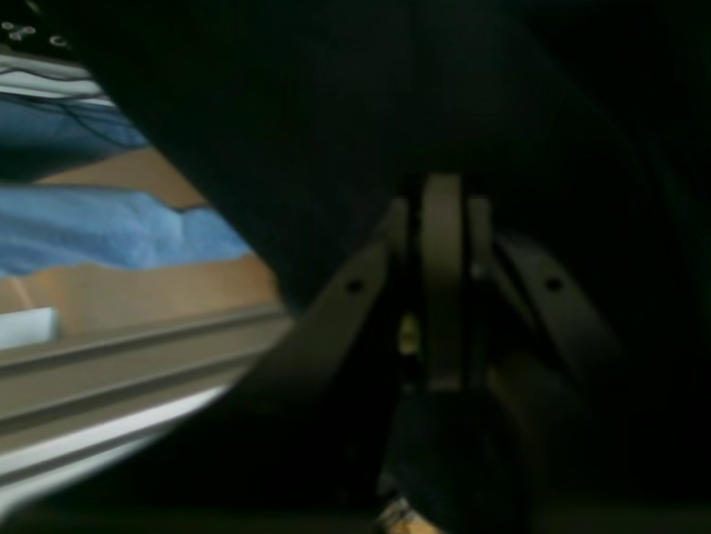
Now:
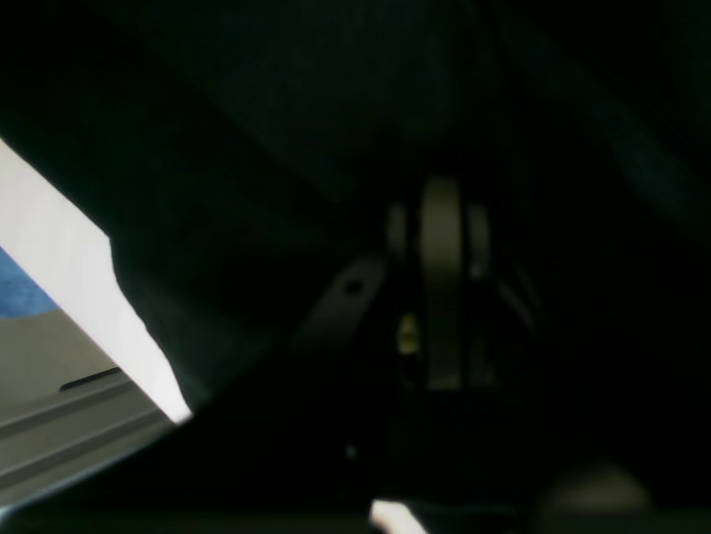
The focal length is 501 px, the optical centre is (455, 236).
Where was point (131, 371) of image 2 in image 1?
hidden
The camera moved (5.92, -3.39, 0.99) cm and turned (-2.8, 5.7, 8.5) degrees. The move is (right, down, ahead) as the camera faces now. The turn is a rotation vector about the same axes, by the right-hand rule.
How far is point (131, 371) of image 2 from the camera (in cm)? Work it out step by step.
Same point in image 1: hidden, so can't triangulate
Estimated depth ≈ 21.8 cm
